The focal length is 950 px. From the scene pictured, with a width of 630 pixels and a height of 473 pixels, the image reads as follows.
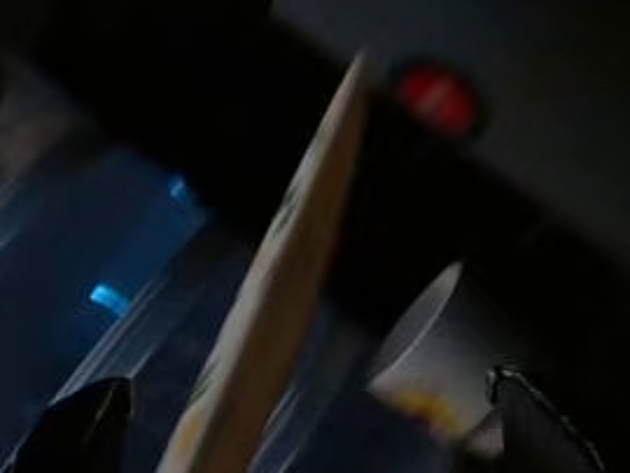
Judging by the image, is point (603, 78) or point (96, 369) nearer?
point (603, 78)

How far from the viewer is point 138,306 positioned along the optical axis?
0.554 metres

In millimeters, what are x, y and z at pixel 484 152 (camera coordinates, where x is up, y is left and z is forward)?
(34, -67, 389)

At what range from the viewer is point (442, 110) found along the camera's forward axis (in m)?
0.385

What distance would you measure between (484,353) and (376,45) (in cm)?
21.3

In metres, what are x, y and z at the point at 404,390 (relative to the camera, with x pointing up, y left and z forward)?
(-0.083, -0.047, 0.510)

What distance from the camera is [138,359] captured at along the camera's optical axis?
52.8 centimetres

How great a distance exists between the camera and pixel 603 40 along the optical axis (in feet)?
1.229

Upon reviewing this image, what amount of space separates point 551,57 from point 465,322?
0.198 m

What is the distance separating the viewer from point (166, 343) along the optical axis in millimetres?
545

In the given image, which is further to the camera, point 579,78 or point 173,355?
point 173,355

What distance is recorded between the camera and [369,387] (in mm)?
582

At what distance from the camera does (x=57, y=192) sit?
583mm

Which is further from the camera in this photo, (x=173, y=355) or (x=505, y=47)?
(x=173, y=355)

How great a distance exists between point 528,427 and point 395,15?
0.293m

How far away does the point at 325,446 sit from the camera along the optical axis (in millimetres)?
552

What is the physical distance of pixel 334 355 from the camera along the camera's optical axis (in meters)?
0.598

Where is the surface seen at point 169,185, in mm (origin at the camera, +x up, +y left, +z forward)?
(34, 98, 628)

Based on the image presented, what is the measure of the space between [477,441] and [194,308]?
181 millimetres
